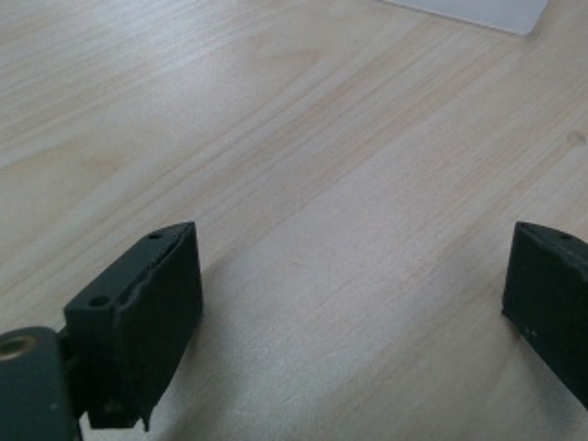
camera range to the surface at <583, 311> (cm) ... 6.5
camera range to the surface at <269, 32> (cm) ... 15.6
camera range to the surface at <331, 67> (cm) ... 14.5
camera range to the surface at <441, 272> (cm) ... 10.5
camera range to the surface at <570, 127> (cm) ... 12.8
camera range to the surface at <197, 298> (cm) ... 9.9
